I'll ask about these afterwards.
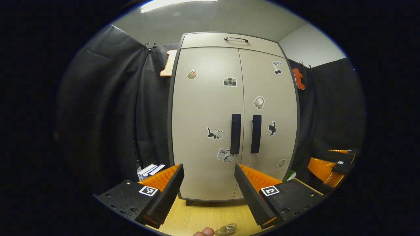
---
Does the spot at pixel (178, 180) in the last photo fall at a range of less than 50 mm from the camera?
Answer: No
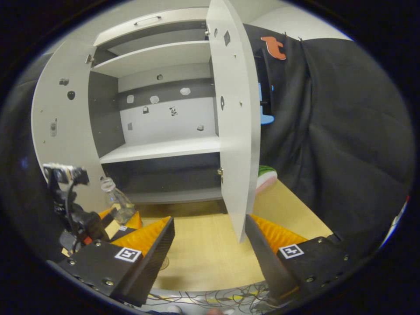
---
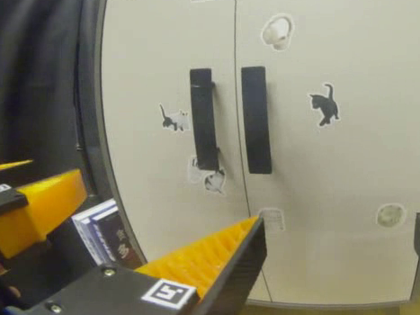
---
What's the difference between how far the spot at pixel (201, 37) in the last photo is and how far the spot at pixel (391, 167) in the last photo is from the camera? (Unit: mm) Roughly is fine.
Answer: 58 mm
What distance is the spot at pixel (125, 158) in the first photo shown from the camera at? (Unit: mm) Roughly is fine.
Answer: 519 mm
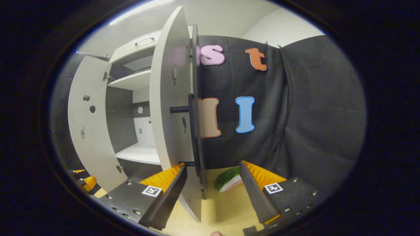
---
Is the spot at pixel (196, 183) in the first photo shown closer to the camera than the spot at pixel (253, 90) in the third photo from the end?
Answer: No
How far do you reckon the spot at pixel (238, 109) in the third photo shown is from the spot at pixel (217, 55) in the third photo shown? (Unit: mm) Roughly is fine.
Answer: 87 mm
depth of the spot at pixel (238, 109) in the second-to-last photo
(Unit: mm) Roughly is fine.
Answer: 371 mm
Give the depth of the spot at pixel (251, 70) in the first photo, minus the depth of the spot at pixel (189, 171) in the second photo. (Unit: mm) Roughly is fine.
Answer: -412 mm
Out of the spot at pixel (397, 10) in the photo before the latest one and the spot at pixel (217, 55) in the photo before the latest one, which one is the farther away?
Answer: The spot at pixel (217, 55) in the photo before the latest one
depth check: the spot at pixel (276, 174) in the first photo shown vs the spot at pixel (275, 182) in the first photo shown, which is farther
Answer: The spot at pixel (276, 174) in the first photo shown
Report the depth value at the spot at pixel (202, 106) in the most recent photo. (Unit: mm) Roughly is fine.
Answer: 716 mm
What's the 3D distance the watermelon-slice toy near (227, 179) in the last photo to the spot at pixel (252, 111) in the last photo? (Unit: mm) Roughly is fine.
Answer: 558 mm
